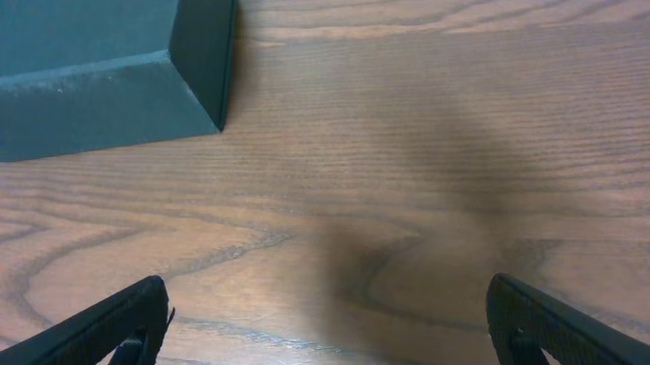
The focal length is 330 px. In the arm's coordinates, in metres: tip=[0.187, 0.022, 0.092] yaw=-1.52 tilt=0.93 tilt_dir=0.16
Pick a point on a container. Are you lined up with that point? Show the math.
Container: at (103, 61)
Where the gripper would land if it went straight down: (350, 329)
Offset right in the picture ≈ -0.139 m
Offset up in the picture ≈ 0.143 m
Picture right, in the arm's axes = (cos(yaw), sin(yaw)) = (cos(-1.52), sin(-1.52)) = (0.051, -0.999)
Picture up, in the arm's axes = (-sin(yaw), cos(yaw)) = (0.999, 0.051)
Move = offset right × picture right + offset up × picture up = -0.139 × (0.051, -0.999) + 0.143 × (0.999, 0.051) = (0.136, 0.146) m
Goal = tip + move = (0.187, 0.022) + (0.136, 0.146) = (0.323, 0.168) m
Length of the move = √(0.136² + 0.146²) = 0.200 m
Lined up (within 0.02 m)? 0.200 ≥ 0.02, so no
